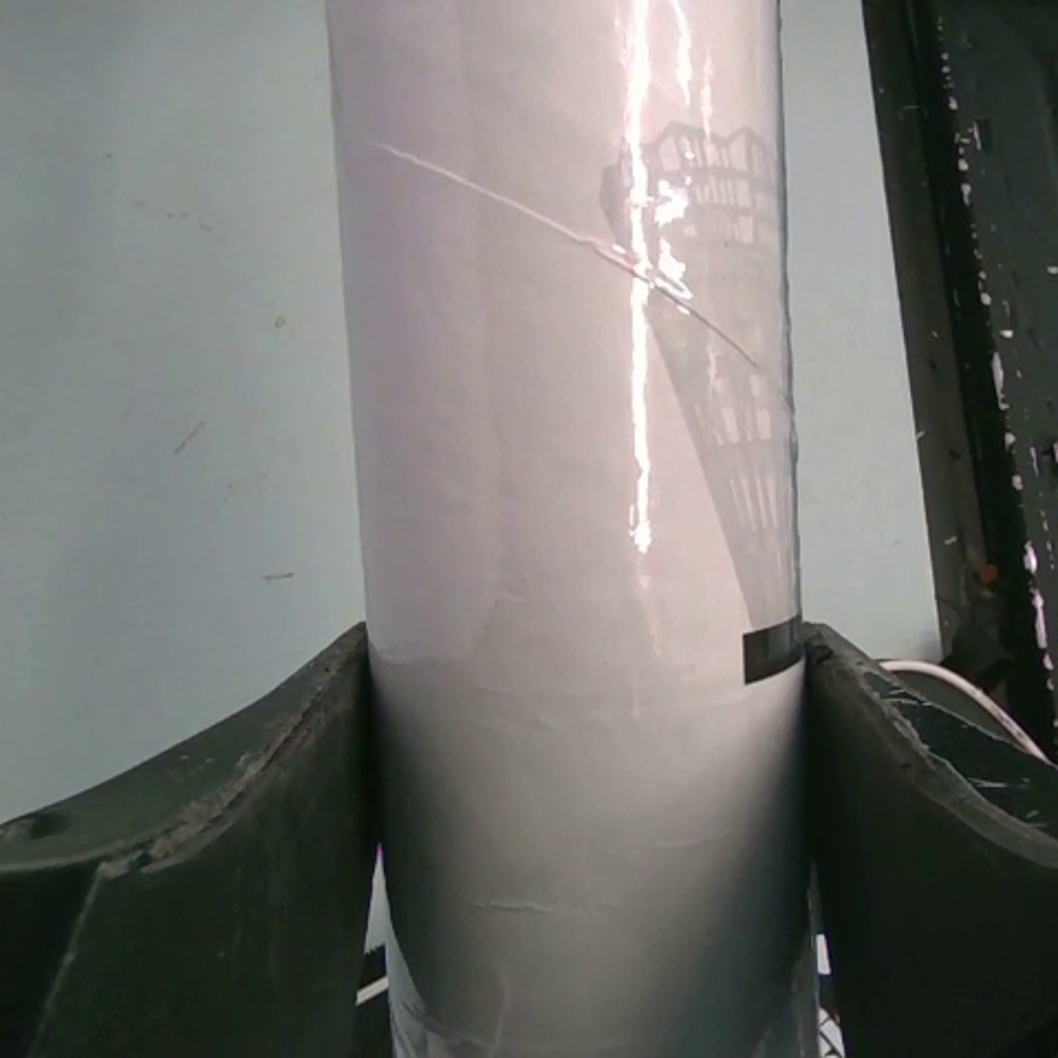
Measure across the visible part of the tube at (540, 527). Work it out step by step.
Physical size ≈ 5.4 cm
Edges: (362, 535), (794, 518)
Apparent size = √((794 − 362)² + (535 − 518)²) = 432 px
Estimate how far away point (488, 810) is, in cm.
10.8
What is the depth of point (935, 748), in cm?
9.3
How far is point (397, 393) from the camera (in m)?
0.112
